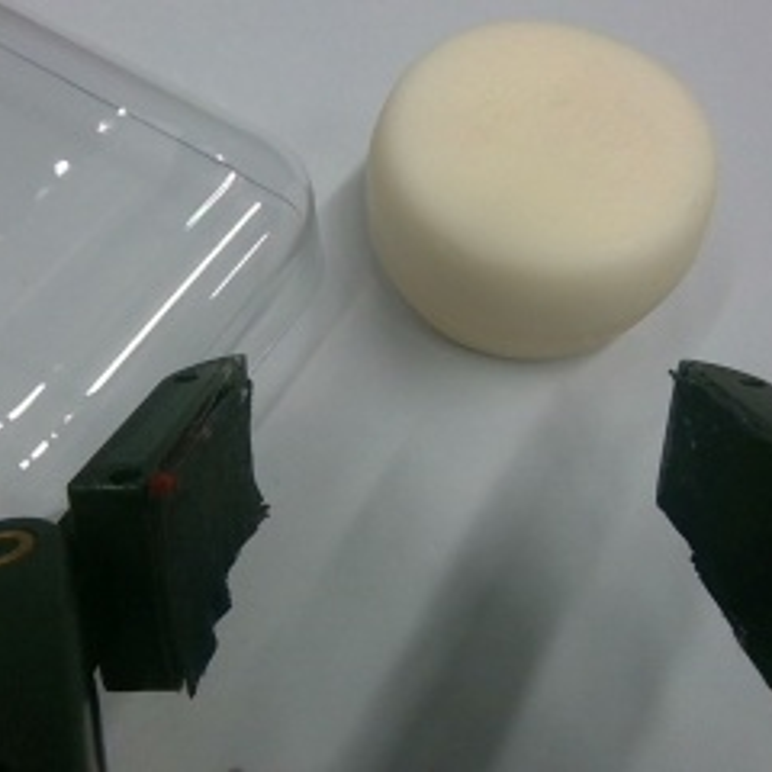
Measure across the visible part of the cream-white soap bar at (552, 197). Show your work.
True size ~ 6.1 cm
Endpoints: (373, 137), (696, 245)
Size in the image = sqrt((696 - 373)**2 + (245 - 137)**2) = 341 px
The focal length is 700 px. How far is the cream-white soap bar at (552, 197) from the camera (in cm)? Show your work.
Distance from the camera = focal length * true size / size in the image = 700 * 6.1 / 341 = 12.5 cm
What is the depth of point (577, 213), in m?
0.118
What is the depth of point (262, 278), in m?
0.155
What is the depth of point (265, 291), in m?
0.154
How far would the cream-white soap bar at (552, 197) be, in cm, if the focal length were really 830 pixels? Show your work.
Distance from the camera = focal length * true size / size in the image = 830 * 6.1 / 341 = 14.8 cm
